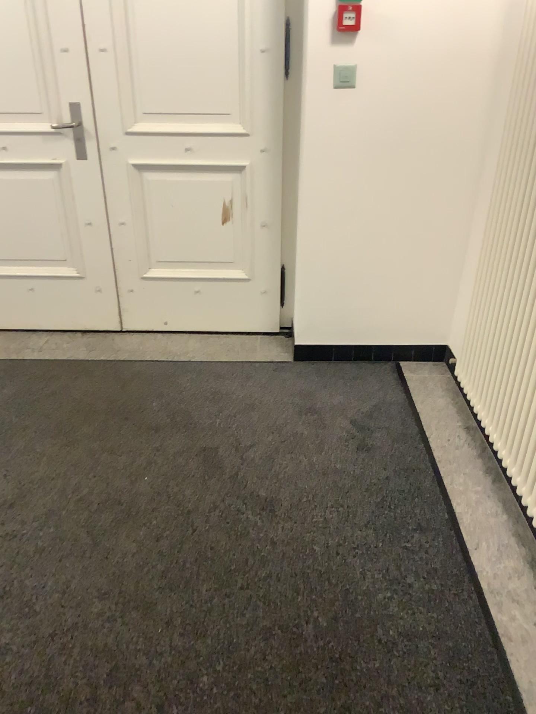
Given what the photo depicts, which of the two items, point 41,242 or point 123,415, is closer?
point 123,415

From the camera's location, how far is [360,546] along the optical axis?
1.88 metres

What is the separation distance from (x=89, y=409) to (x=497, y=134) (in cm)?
193

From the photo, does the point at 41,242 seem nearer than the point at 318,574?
No

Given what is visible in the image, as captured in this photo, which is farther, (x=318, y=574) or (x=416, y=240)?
(x=416, y=240)

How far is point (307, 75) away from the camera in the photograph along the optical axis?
2350mm

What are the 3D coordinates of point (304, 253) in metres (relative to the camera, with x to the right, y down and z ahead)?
(0.17, -0.44, 2.70)

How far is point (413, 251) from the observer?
8.82 ft

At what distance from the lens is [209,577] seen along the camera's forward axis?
177cm

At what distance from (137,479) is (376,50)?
1.87m

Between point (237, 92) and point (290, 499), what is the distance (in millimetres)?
1780

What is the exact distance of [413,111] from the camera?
2404 mm

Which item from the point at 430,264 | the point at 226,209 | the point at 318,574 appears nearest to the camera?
the point at 318,574

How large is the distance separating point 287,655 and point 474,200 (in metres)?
1.91

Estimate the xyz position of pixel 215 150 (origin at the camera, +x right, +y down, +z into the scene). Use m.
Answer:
(-0.24, -0.92, 2.75)

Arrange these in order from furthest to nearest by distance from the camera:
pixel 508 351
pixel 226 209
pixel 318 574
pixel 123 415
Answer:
pixel 226 209 > pixel 123 415 > pixel 508 351 > pixel 318 574

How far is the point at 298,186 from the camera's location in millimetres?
2572

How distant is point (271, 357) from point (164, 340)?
59 cm

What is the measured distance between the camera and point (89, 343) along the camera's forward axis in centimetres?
312

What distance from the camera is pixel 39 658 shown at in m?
1.54

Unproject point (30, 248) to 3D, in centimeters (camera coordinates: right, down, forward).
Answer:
(-120, -51, 301)

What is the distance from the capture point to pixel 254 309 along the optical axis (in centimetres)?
314

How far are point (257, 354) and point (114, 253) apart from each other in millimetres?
882
